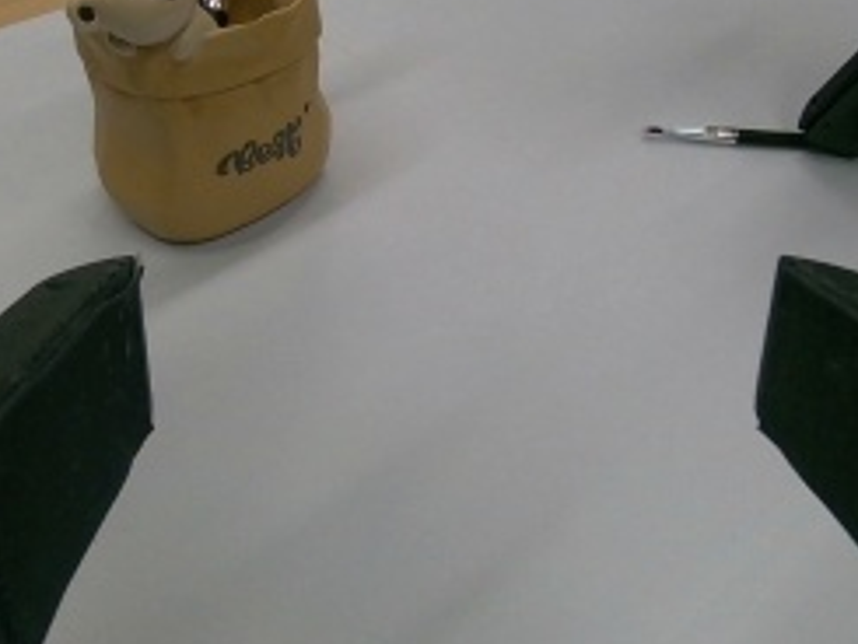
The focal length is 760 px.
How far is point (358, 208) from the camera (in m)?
0.28
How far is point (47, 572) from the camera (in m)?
0.07
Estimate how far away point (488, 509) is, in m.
0.20
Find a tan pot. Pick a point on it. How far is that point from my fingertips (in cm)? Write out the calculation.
Where the fingertips would meet: at (440, 302), depth ≈ 11.4 cm
Tan pot: at (211, 120), depth ≈ 23.7 cm
Ahead = object depth − fingertip depth = 23.7 − 11.4 = 12.3 cm
Right of the fingertips ≈ -6.1 cm
Down from the fingertips ≈ -4.8 cm
Total distance = √(ahead² + right² + down²) = √(12.3² + (-6.1)² + (-4.8)²) = 14.5 cm
